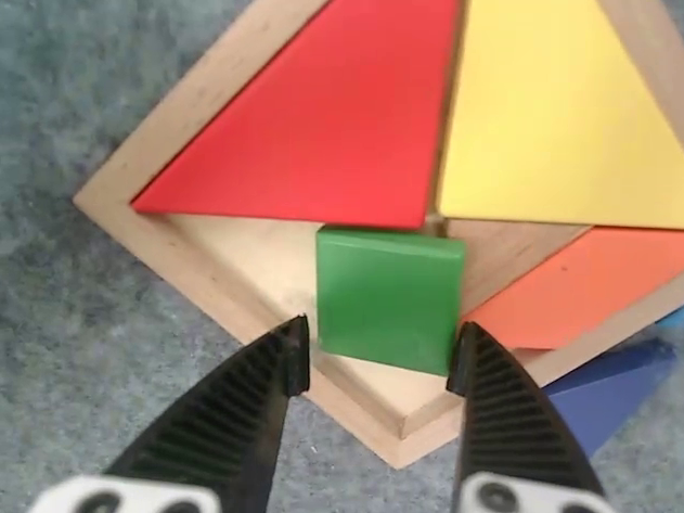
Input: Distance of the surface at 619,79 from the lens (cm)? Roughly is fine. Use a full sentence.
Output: The z-distance from the camera to the surface at 619,79 is 10 centimetres.
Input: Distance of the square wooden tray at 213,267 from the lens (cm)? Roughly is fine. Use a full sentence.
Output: The z-distance from the camera to the square wooden tray at 213,267 is 13 centimetres.
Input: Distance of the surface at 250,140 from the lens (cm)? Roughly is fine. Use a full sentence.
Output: The z-distance from the camera to the surface at 250,140 is 11 centimetres.
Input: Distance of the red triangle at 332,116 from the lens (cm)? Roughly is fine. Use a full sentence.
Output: The z-distance from the camera to the red triangle at 332,116 is 10 centimetres.
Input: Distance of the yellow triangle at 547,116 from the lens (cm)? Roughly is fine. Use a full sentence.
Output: The z-distance from the camera to the yellow triangle at 547,116 is 10 centimetres.
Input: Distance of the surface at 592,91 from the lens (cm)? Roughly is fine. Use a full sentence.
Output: The z-distance from the camera to the surface at 592,91 is 10 centimetres.
